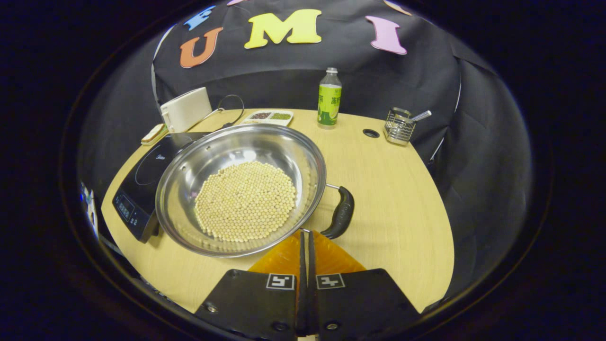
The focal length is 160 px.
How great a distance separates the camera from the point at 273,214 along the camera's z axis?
0.215 metres

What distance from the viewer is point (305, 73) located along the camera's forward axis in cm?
54.1

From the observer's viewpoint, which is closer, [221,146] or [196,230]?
[196,230]

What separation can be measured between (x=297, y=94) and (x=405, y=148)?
537mm

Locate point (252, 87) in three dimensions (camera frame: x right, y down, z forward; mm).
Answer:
(-253, -484, 610)

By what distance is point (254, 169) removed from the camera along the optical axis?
0.913 ft

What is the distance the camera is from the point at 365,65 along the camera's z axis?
18.17 inches

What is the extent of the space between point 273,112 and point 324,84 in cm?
24.0

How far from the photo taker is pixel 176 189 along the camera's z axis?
0.202 meters

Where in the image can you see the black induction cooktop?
(137,183)

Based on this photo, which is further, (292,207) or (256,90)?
(256,90)

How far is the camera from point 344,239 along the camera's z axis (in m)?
0.199

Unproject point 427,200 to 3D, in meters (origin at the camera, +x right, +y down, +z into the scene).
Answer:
(0.264, 0.063, 0.244)

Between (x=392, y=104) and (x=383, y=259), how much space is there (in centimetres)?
73.7

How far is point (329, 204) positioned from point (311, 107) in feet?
1.958

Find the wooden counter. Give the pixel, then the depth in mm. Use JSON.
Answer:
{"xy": [392, 199], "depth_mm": 252}

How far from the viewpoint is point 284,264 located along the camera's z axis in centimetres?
8.7

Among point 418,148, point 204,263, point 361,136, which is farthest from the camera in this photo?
point 418,148

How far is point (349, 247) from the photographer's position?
189 millimetres
